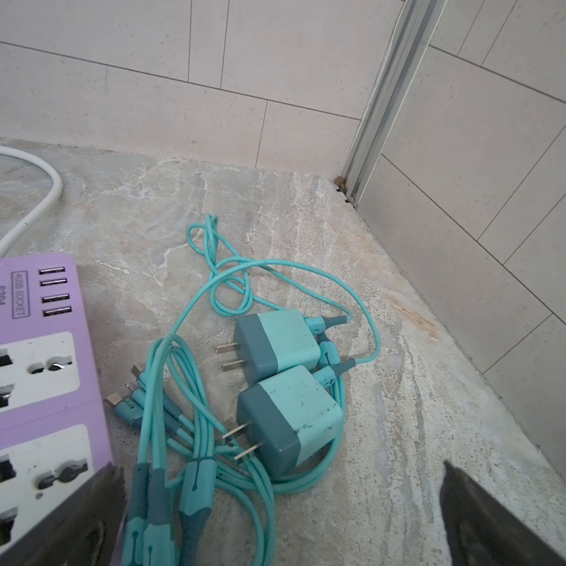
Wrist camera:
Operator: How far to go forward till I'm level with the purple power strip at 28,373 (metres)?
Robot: 0.056 m
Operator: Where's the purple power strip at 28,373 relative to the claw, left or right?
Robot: Left
